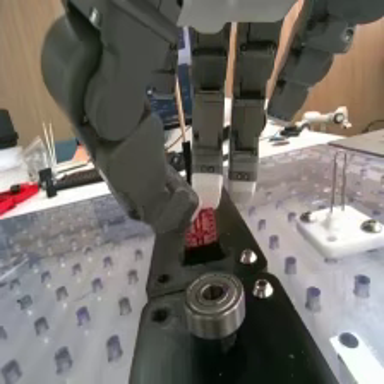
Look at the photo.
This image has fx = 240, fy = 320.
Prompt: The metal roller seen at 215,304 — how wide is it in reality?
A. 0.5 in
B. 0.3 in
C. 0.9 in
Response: C

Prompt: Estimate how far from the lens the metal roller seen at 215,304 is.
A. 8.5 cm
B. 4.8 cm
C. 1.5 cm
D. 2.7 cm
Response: A

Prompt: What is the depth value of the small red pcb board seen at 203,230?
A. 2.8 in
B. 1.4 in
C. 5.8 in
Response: C

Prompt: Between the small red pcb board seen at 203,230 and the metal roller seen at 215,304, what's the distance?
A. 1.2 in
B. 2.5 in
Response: B

